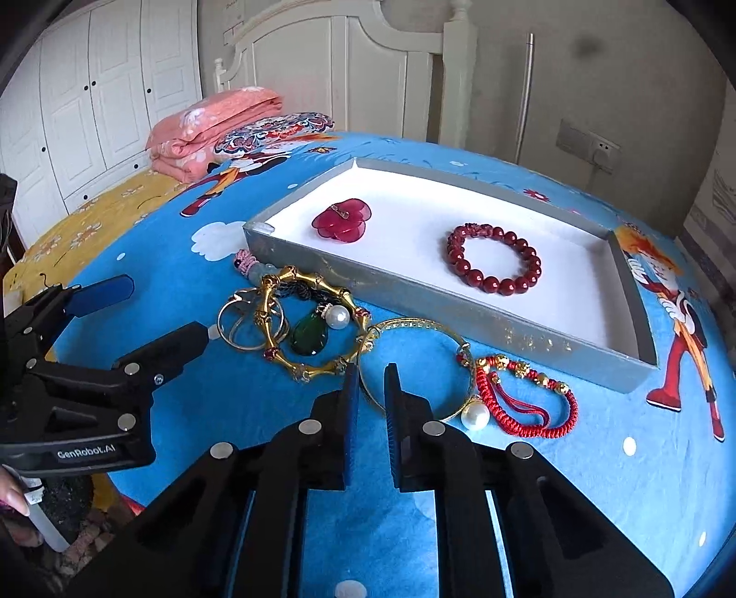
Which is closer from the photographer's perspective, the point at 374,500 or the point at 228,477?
the point at 228,477

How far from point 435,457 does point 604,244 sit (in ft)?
0.895

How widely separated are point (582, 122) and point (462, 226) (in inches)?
25.73

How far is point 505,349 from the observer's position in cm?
14.6

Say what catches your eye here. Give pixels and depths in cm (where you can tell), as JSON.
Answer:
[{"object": "red flower brooch", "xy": [342, 220], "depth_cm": 20.2}, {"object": "gold bamboo bangle", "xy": [318, 322]}, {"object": "thin gold bangle", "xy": [416, 364]}, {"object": "silver tray", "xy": [414, 299], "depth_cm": 15.3}, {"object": "dark red bead bracelet", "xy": [495, 258]}, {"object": "red cord bracelet", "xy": [525, 400]}]

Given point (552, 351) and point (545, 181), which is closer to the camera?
point (552, 351)

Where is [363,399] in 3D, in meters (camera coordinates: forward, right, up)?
(0.132, -0.003, -0.046)

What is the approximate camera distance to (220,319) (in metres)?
0.153

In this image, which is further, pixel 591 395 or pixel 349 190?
pixel 349 190

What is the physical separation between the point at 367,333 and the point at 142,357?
113 mm

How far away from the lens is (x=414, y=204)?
25.5cm

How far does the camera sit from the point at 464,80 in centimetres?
54.5

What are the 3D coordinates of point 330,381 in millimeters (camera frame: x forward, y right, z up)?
(139, -20, -39)

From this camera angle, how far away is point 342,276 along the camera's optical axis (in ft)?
0.543

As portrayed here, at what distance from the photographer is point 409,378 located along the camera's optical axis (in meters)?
0.140

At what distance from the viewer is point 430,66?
58.1 centimetres

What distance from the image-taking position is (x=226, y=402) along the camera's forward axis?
0.420 feet

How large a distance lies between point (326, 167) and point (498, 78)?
2.004 feet
